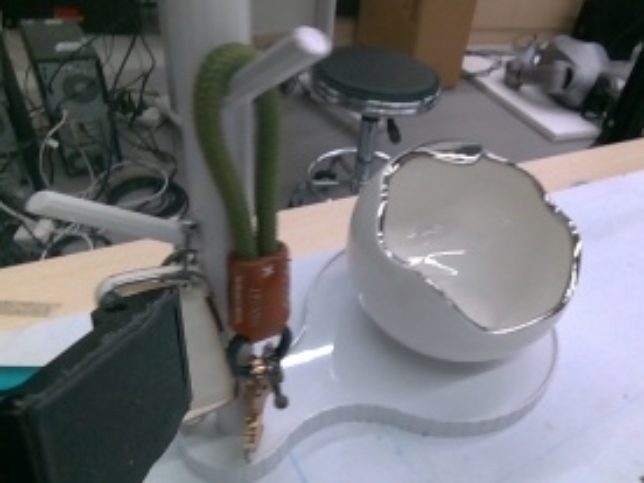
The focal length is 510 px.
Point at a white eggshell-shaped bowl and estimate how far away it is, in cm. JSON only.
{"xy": [467, 255], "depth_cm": 34.1}
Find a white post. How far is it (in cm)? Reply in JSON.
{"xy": [183, 61], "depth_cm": 13.1}
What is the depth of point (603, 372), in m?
0.339
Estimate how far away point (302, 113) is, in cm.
204.4
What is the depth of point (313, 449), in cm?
26.9
